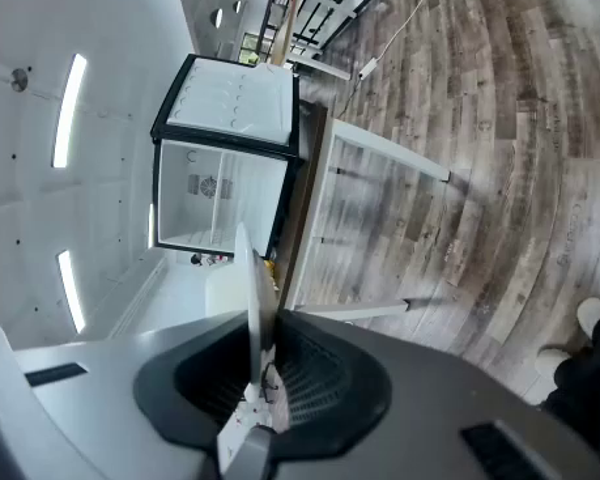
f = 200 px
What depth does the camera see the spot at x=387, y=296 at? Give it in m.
1.20 m.
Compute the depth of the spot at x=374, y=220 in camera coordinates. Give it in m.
1.39 m.
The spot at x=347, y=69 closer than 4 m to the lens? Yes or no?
Yes.
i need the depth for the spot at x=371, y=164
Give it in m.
1.43 m.
